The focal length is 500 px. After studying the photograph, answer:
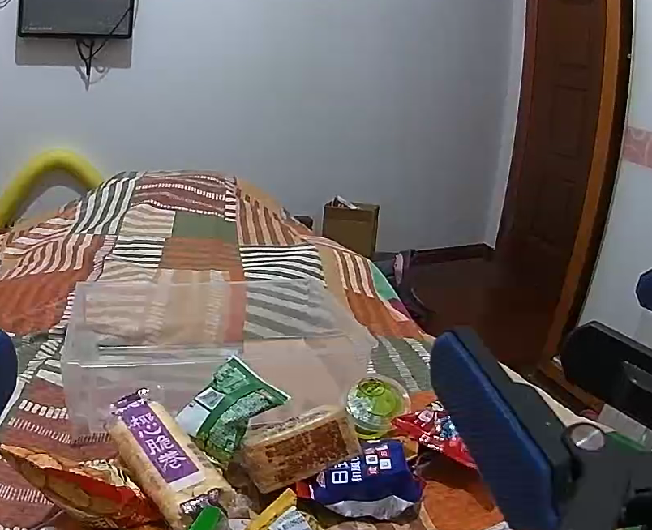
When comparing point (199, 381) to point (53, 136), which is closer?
point (199, 381)

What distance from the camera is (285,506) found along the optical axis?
29.5cm

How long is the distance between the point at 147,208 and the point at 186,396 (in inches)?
21.39

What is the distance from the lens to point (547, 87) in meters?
2.18

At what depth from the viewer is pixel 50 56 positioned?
140.2 cm

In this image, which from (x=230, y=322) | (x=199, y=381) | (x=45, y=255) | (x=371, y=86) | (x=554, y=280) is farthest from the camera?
(x=554, y=280)

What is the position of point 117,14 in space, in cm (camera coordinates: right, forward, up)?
(-67.0, 139.2, 82.7)

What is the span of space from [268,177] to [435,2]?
3.674 feet

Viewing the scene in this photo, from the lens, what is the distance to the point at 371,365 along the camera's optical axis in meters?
0.53

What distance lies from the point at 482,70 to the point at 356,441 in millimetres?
2355

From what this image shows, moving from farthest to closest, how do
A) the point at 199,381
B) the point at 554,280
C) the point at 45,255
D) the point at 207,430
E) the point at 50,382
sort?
the point at 554,280 → the point at 45,255 → the point at 50,382 → the point at 199,381 → the point at 207,430

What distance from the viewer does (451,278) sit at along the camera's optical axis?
2.48 metres

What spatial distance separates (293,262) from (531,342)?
5.056ft

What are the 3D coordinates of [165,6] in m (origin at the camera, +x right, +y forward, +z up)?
(-0.542, 1.519, 0.907)

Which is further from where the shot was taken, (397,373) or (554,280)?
(554,280)

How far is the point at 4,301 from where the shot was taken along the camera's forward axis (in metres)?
0.56

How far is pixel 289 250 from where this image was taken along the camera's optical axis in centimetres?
80.0

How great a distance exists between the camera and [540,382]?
160.3 centimetres

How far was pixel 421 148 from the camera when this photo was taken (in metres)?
2.27

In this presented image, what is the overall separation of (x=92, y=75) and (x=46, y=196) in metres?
0.47

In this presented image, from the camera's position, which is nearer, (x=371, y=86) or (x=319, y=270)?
(x=319, y=270)

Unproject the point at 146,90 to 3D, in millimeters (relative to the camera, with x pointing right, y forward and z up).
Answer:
(-630, 1610, 618)

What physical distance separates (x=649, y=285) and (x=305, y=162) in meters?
1.88
